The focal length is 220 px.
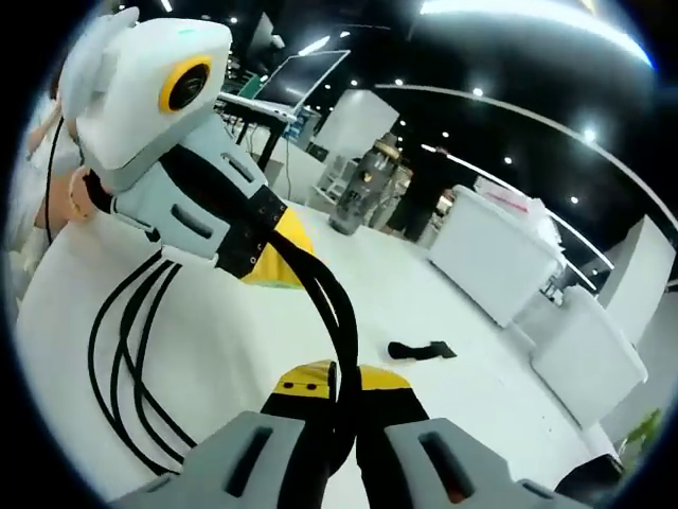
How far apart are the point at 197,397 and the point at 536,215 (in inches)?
28.20

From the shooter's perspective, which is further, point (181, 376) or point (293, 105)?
point (293, 105)

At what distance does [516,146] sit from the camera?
2716mm

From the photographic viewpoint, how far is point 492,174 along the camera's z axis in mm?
4109

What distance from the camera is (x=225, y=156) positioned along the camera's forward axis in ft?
0.357

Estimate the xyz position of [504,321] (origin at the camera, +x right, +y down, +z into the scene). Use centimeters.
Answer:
(43.8, 19.0, 50.7)

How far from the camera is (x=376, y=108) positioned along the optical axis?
4.156m

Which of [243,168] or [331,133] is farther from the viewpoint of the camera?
[331,133]

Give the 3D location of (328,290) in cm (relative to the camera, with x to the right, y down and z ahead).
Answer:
(-1.1, 1.8, 11.3)

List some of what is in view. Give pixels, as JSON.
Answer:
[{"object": "dark-clothed person", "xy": [422, 193]}]

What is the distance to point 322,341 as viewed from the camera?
7.61 inches

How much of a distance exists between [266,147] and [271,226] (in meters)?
0.672

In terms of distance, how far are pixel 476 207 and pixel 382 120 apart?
15.635 ft

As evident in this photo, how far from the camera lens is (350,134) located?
4230mm

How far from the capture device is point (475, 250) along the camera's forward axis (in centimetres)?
59.2

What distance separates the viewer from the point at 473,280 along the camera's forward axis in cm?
59.4

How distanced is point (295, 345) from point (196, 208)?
133mm

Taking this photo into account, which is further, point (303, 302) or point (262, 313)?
point (303, 302)
